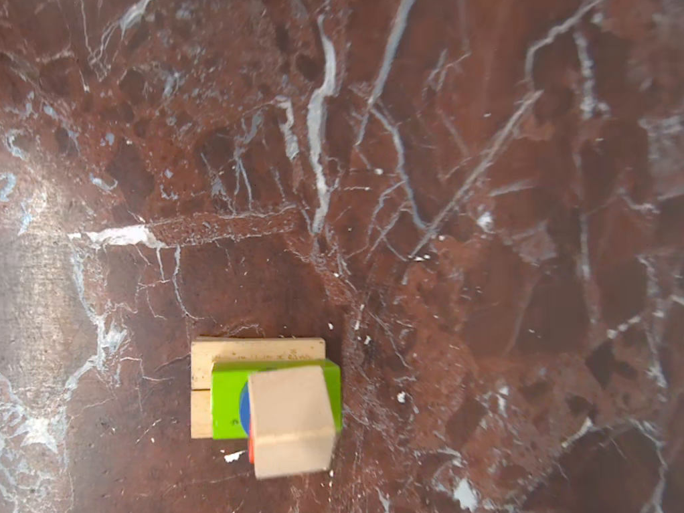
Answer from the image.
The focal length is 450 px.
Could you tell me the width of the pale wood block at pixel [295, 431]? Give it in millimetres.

My estimate is 29mm.

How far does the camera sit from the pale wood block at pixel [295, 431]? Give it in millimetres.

Somewhere near 162mm.

